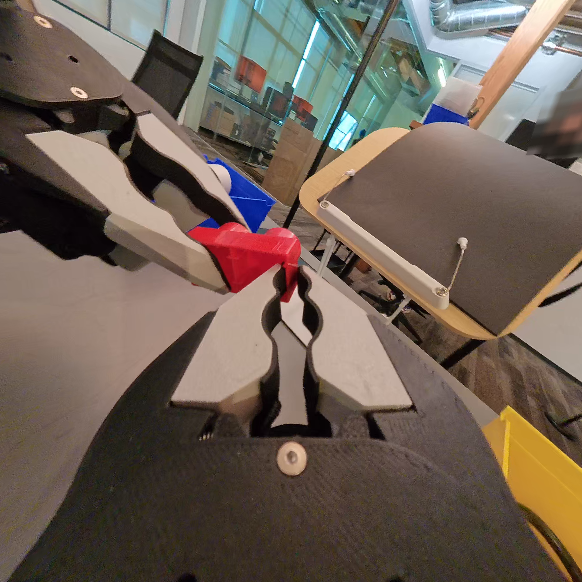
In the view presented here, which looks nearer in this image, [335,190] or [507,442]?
[507,442]

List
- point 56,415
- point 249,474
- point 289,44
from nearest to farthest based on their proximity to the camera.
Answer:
point 249,474
point 56,415
point 289,44

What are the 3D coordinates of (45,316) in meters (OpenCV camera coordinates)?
(-0.238, 0.025, 0.237)

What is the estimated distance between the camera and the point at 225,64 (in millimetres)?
4204

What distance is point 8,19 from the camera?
108mm

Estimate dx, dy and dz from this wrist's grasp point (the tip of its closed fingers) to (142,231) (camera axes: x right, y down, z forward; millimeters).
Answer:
(-69, -13, -39)

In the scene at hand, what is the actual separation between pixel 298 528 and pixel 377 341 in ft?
0.18

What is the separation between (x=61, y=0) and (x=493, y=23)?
4.97 m

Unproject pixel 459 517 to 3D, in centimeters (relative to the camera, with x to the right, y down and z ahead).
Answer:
(2.9, 3.9, 4.2)

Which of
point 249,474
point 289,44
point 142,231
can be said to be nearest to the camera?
point 249,474

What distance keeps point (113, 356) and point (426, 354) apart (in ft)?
1.80

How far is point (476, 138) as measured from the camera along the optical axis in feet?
1.33

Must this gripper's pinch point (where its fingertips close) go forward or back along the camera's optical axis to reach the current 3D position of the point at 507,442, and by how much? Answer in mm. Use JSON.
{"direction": "forward", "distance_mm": 89}

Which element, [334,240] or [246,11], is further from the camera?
[246,11]

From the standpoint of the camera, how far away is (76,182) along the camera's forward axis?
0.10 meters

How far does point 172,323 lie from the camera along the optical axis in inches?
11.69

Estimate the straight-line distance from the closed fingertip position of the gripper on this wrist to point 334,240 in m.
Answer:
0.25

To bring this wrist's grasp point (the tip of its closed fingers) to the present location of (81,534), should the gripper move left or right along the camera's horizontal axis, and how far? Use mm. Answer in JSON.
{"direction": "left", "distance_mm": 35}

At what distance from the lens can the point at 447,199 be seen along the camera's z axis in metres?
0.34

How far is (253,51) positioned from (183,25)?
3.832 ft

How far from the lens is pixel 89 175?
0.352 ft

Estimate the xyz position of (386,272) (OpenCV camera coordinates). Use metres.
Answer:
(0.123, -0.023, 0.313)

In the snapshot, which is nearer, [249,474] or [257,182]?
[249,474]

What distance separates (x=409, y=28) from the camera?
330.6 centimetres

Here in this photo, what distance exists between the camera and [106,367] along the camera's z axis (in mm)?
227

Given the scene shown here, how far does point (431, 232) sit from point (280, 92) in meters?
5.83

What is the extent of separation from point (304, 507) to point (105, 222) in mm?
125
